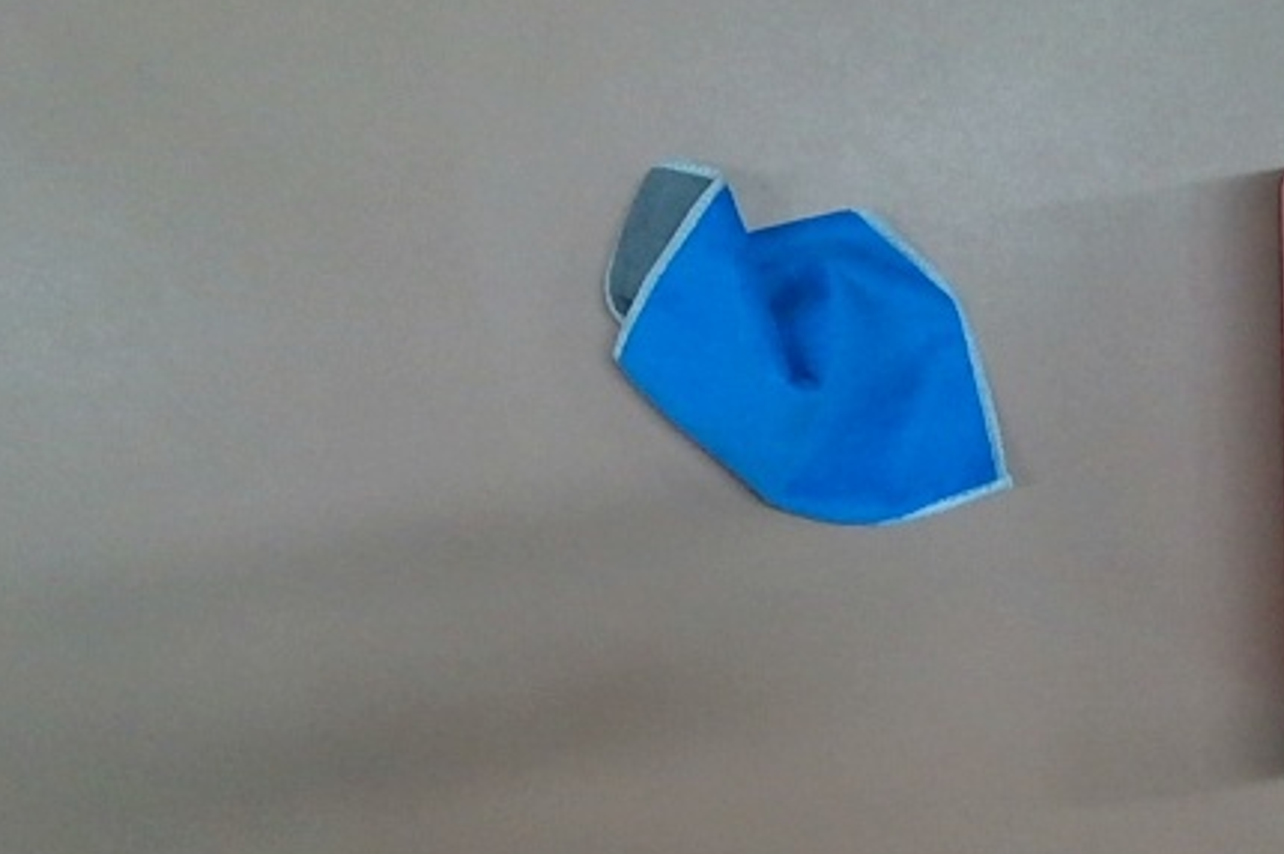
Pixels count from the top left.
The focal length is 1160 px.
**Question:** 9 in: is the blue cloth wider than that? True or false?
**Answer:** False

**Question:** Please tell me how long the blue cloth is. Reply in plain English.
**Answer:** The span of the blue cloth along its longest direction is 9.2 in.

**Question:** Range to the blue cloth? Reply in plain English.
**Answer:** The depth at the blue cloth is 22.3 in.

